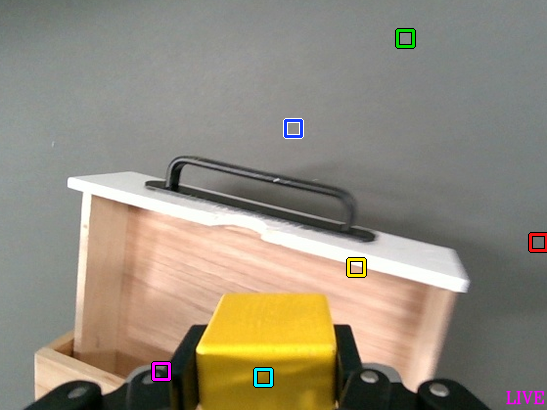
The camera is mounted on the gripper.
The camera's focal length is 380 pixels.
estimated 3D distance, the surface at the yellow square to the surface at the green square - 237 mm
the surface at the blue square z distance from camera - 434 mm
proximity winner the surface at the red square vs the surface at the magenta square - the surface at the magenta square
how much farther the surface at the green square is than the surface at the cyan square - 252 mm
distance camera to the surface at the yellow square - 326 mm
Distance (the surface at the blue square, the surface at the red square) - 286 mm
